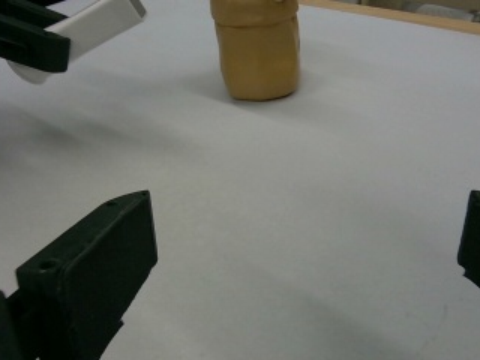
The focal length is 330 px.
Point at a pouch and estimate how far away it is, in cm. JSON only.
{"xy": [258, 48], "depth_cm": 23.7}
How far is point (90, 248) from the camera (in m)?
0.064
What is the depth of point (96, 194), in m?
0.203
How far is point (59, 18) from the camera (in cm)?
21.2
